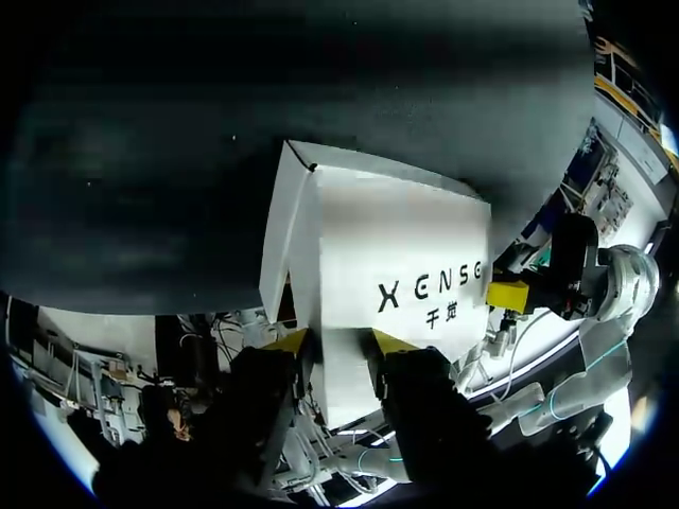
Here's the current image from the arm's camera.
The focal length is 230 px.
> How far is the spot at [410, 71] from me, looking through this camera? Give it in cm. Tell me briefly.
Looks like 10.2 centimetres.
> Is it the spot at [195, 346] or the spot at [312, 167] that's farther from the camera? Tell me briefly.
the spot at [195, 346]
> Depth estimate for the spot at [197, 305], please. Give it in cm. Tell me briefly.
Around 18.7 centimetres.
> Tell me the distance between the camera and the spot at [336, 402]. Give it in cm. Tell me briefly.
It's about 11.8 centimetres away.
